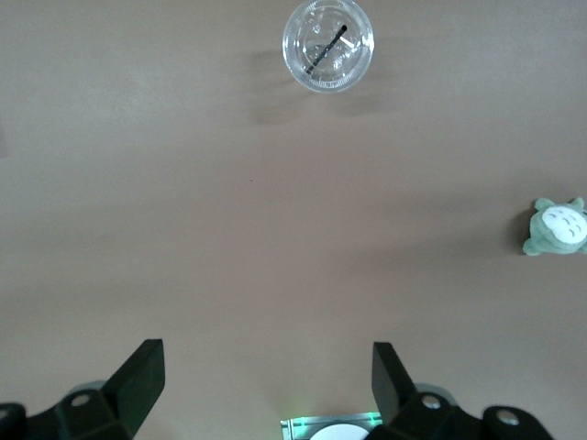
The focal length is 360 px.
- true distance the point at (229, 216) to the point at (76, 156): 255 mm.
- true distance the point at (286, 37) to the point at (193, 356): 547 mm.
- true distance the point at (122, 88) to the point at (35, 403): 613 mm.
